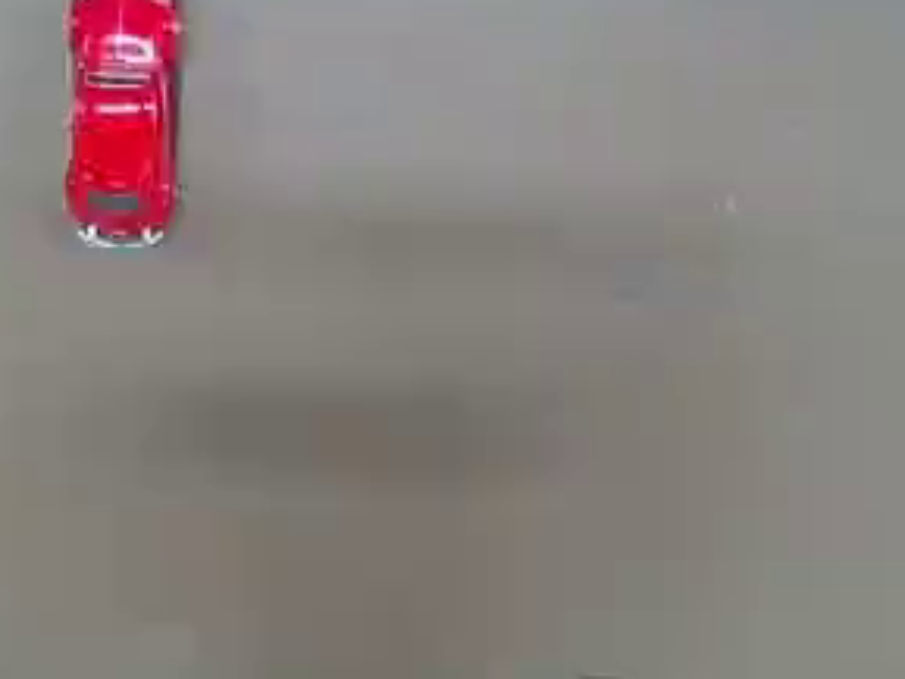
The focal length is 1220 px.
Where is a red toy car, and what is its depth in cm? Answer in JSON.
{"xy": [120, 186], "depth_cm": 50.9}
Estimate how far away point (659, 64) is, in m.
0.525
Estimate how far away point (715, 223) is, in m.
0.544
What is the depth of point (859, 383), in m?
0.565
